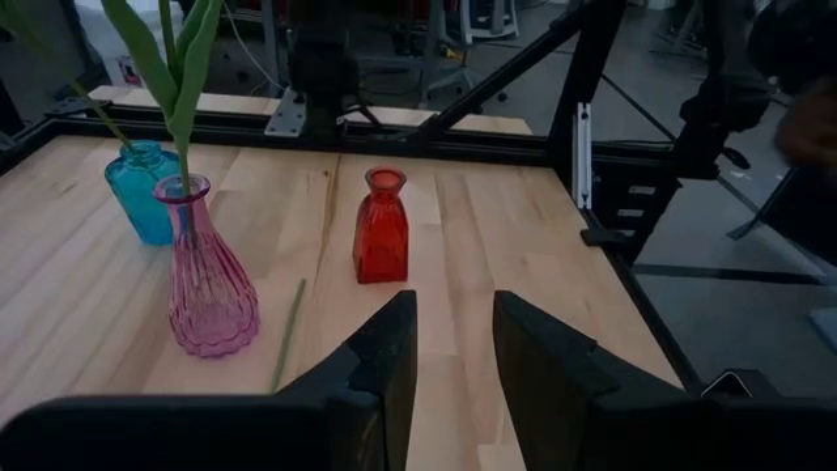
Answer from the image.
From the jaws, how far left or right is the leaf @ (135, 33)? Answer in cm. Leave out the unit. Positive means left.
+13.6
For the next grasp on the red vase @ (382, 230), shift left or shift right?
left
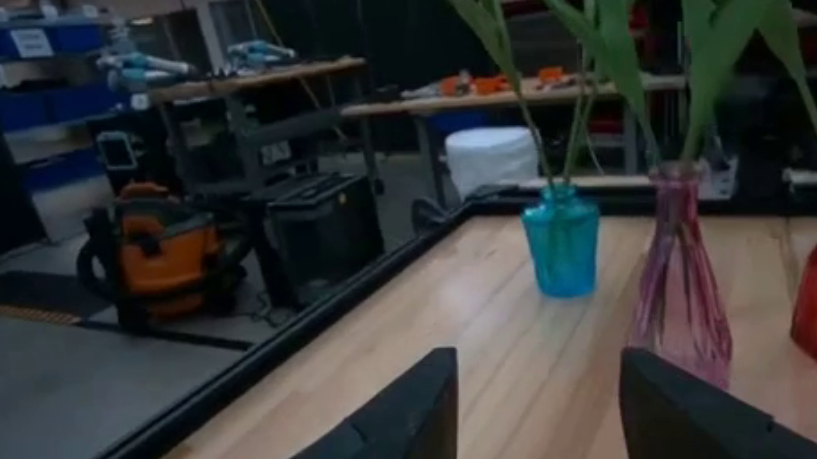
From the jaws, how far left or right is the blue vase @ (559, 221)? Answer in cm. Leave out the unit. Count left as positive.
-4.6
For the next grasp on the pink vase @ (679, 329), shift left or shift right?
right
